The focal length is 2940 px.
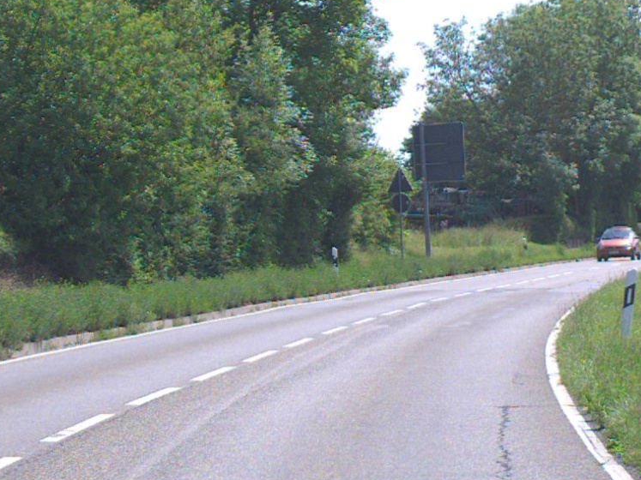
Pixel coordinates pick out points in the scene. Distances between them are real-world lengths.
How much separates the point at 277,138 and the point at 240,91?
27.9ft

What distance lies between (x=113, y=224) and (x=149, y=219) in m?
3.70

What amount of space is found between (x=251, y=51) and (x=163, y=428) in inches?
2191

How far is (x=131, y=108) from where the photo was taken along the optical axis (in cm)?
6175

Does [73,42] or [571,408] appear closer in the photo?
[571,408]

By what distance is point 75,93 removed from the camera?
204 ft

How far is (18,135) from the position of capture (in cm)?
6108

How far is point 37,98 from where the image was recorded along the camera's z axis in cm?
6098

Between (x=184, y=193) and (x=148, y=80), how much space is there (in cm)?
700

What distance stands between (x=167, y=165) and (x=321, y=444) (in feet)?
145

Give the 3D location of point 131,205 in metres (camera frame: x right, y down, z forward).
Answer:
(-4.05, -0.74, 63.09)

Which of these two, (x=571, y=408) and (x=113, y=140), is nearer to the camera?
(x=571, y=408)

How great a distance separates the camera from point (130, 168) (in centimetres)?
6227

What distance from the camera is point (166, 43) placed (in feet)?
211

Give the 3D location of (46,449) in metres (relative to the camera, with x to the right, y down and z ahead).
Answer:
(-1.81, 1.38, 19.45)

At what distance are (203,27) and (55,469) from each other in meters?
59.2

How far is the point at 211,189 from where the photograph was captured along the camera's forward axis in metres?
71.9

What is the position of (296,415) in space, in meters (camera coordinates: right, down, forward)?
(-0.19, 1.38, 23.31)

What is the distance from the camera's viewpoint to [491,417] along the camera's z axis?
23120mm

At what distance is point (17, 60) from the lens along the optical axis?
6147cm
